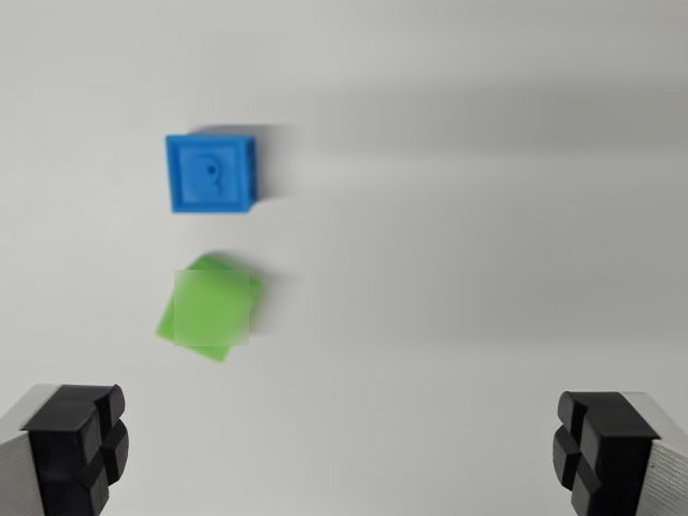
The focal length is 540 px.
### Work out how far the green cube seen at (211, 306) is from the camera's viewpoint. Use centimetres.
40cm

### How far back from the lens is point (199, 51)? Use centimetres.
41cm

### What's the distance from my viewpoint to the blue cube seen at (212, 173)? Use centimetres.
38cm

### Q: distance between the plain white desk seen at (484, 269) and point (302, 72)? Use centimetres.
21cm

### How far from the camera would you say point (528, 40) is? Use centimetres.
42cm

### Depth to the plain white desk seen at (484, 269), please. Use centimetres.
45cm

